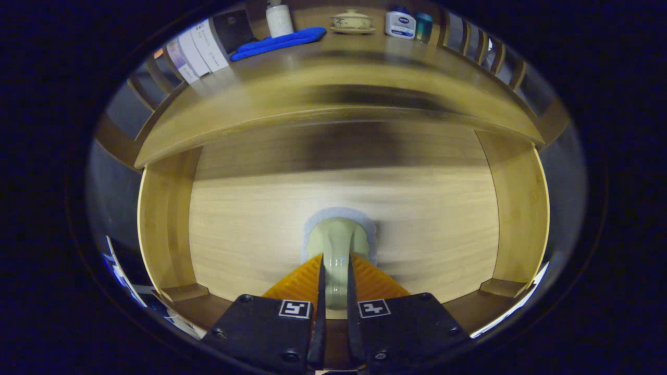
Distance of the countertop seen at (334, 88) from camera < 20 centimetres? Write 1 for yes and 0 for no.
1
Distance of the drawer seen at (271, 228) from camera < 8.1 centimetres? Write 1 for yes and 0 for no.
0
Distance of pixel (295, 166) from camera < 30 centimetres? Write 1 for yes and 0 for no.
1
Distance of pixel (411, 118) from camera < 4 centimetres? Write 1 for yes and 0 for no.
0
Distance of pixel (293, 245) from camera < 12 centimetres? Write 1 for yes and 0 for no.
0
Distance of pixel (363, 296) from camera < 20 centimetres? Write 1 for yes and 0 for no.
1
